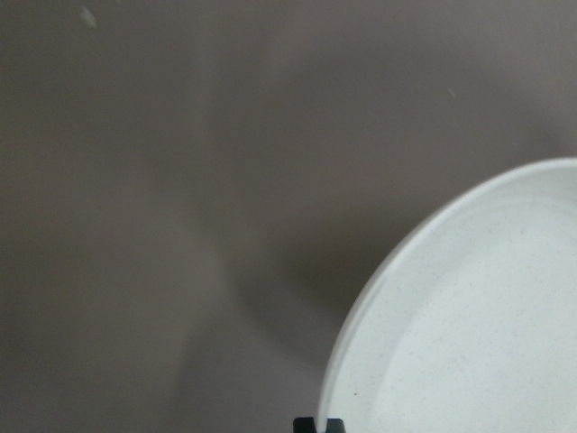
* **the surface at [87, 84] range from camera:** 19 cm
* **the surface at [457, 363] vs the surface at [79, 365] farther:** the surface at [79, 365]
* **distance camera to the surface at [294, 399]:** 23 cm
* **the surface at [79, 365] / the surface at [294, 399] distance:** 11 cm
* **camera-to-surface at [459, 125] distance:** 21 cm
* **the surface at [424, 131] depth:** 21 cm
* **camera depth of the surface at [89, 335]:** 21 cm
